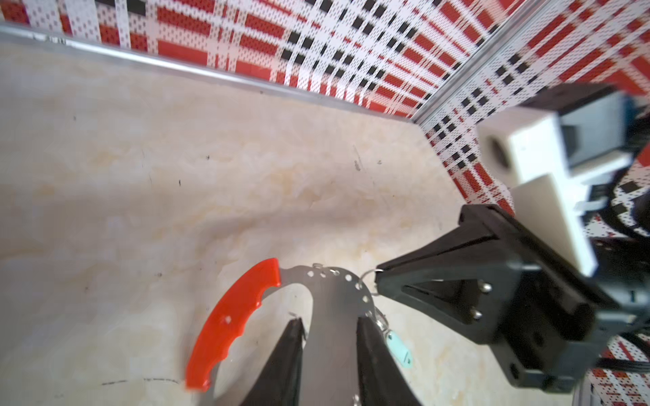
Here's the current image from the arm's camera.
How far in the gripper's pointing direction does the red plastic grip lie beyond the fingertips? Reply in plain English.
Around 4.8 centimetres to go.
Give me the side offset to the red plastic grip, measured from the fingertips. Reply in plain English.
Should be 6.8 centimetres to the left.
